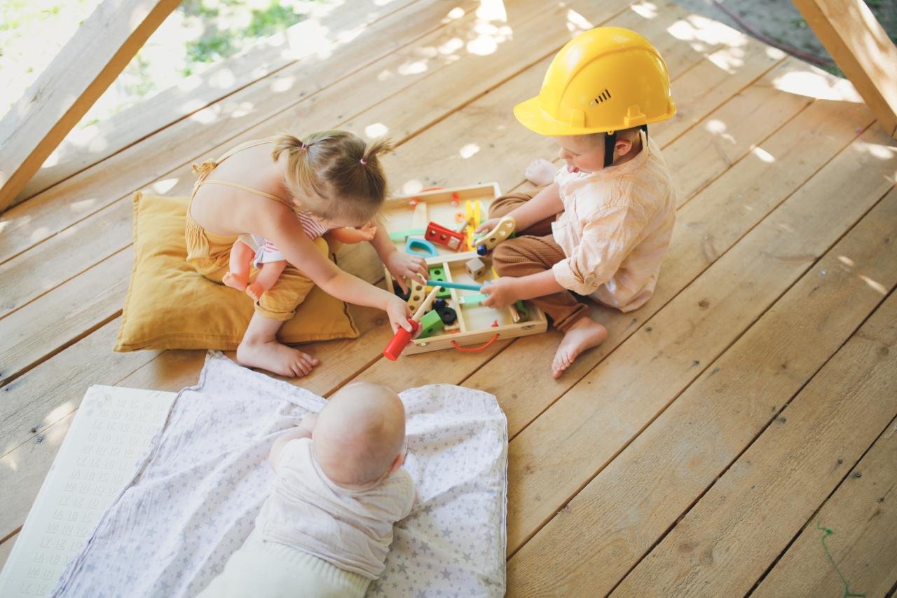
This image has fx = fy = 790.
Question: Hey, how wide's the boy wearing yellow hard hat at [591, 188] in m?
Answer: 0.33m.

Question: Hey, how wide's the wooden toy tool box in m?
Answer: 0.24m.

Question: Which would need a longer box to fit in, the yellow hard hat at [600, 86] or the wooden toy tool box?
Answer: The wooden toy tool box.

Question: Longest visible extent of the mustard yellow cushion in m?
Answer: 0.49m.

